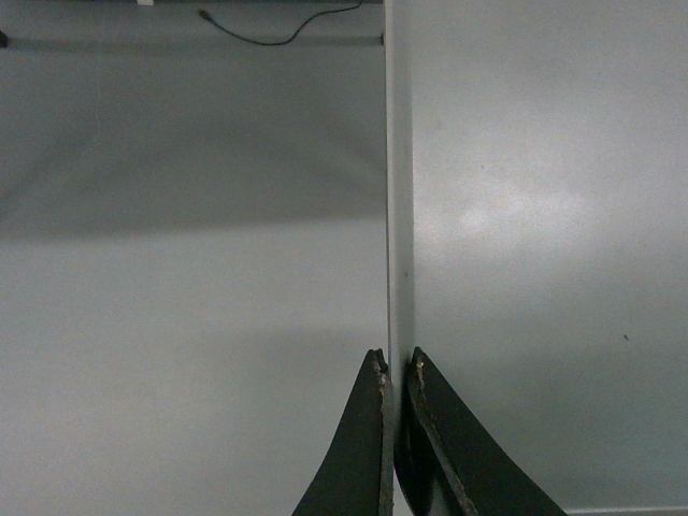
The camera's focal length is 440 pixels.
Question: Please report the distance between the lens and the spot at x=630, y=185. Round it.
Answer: 12 cm

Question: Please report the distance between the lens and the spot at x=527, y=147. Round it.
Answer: 12 cm

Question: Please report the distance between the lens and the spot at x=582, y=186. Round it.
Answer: 12 cm

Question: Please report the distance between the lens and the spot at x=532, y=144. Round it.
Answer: 12 cm

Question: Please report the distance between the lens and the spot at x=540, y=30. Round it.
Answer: 12 cm

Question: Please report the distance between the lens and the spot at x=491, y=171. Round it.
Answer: 11 cm

